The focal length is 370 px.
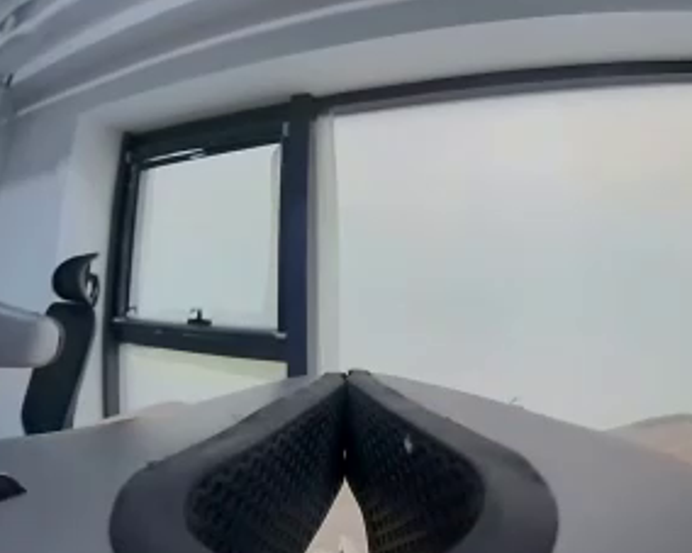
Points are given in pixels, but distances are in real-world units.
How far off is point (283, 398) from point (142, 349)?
1647 millimetres

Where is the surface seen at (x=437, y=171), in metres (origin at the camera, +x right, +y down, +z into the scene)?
(0.315, -0.351, 1.194)

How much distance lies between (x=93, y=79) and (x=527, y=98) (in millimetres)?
1785

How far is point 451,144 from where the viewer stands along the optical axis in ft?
3.870

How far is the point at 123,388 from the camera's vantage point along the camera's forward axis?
4.963 feet

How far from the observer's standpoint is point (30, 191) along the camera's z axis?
1342 mm

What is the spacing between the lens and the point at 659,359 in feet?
3.204

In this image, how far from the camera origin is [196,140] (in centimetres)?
140.7

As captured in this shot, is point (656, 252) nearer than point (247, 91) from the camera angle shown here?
Yes

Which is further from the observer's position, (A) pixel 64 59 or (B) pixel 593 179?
(A) pixel 64 59

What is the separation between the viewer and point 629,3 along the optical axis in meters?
0.691

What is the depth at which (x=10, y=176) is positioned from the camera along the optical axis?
4.646 feet

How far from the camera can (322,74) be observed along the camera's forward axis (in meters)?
1.094

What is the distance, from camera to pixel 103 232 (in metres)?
1.440

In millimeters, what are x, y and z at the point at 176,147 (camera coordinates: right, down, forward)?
(-745, -540, 1439)

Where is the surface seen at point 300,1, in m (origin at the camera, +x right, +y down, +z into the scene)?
(-0.150, -0.889, 0.974)

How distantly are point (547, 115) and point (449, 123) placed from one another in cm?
34.3

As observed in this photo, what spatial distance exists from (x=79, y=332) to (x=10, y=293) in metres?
0.834

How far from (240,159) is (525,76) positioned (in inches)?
43.64

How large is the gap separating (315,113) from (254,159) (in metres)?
0.302
